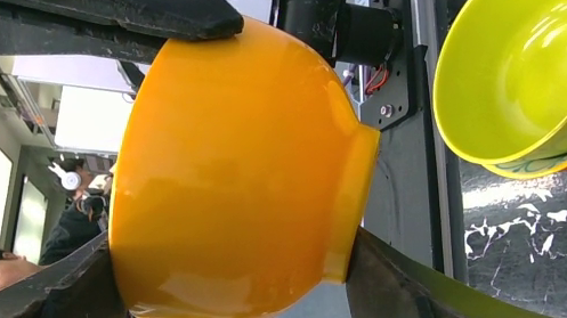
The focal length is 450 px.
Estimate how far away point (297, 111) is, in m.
0.112
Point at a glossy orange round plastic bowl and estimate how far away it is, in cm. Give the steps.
Position in the image: (246, 162)
Edge pixels: (121, 151), (361, 211)
Size in the image = √((361 - 121)² + (211 - 151)²) = 247 px
Physical size ≈ 6.3 cm
Depth = focal length × physical size / size in the image = 450 × 6.3 / 247 = 11.5 cm
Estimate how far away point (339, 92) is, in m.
0.123
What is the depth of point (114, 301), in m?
0.120
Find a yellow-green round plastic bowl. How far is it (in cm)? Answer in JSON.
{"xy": [520, 73], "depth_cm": 27.2}
